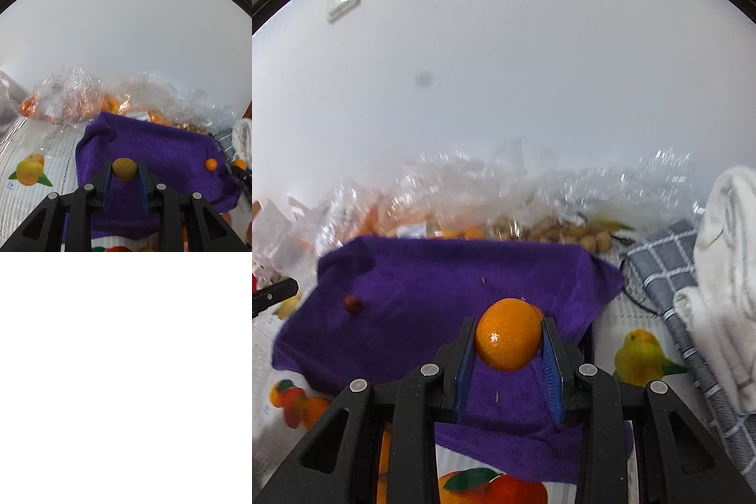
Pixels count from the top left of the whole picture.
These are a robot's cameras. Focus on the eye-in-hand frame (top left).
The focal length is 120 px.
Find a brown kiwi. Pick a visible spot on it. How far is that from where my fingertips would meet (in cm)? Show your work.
Where the fingertips would meet: pixel (124, 164), depth ~ 13.1 cm
Brown kiwi: pixel (124, 169), depth ~ 10.9 cm
Forward = object depth - fingertip depth = 10.9 - 13.1 = -2.2 cm
Right of the fingertips ~ 0.1 cm
Down from the fingertips ~ -0.1 cm
Distance = sqrt(forward**2 + right**2 + down**2) = sqrt((-2.2)**2 + 0.1**2 + (-0.1)**2) = 2.2 cm
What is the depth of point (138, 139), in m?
0.26
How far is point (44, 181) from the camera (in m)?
0.14
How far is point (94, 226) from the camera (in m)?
0.10
